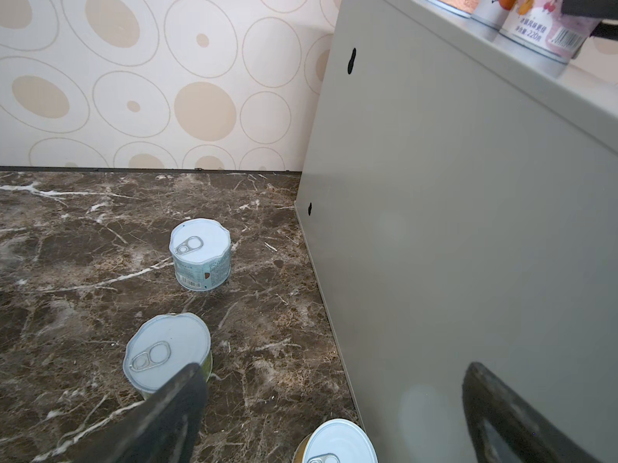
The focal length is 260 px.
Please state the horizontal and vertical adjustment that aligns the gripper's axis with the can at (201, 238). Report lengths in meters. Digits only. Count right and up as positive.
[-0.174, -0.077]
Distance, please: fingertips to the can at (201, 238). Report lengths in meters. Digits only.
0.315
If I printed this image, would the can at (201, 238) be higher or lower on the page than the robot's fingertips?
higher
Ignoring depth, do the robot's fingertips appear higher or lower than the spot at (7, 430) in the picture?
higher
